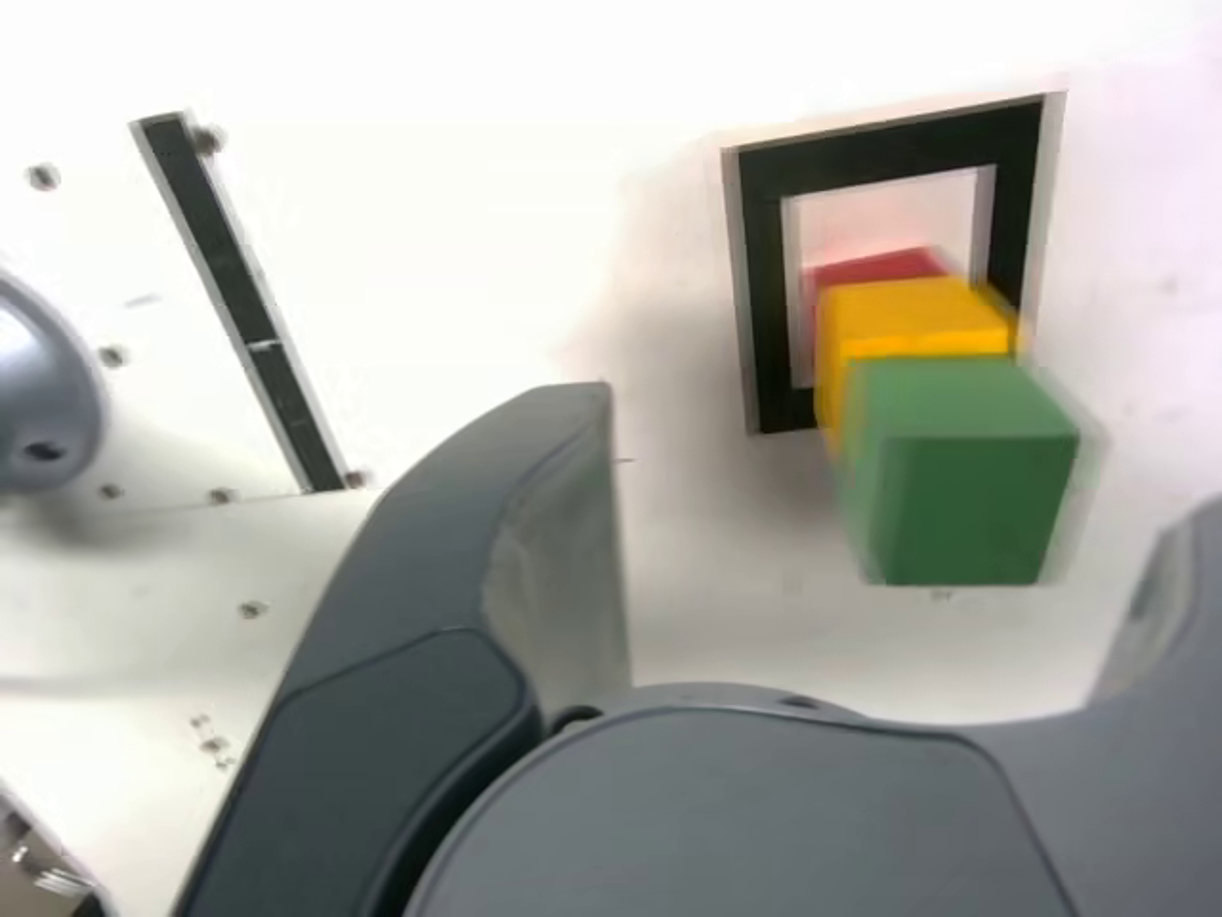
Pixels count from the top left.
> Whats the length of the narrow black strip at [188, 190]
Answer in a sentence.
Measured along its longest side, the narrow black strip at [188, 190] is about 0.150 metres.
> Now find how far the narrow black strip at [188, 190] is from the small matte yellow cube at [930, 316]. Answer in a sentence.
Taking depth into account, the small matte yellow cube at [930, 316] and the narrow black strip at [188, 190] are 0.244 metres apart.
